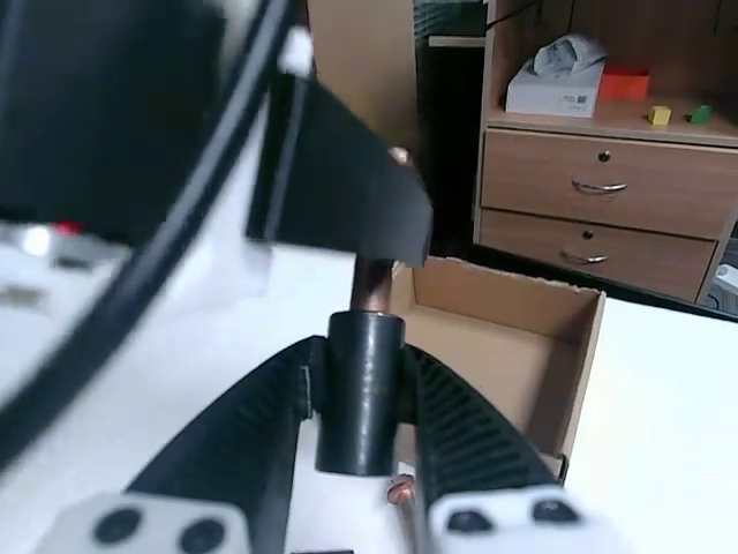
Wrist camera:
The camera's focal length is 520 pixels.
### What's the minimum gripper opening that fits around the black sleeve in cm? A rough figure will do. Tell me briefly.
2cm, roughly.

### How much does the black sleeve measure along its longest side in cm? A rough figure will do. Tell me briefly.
I'd guess 4cm.

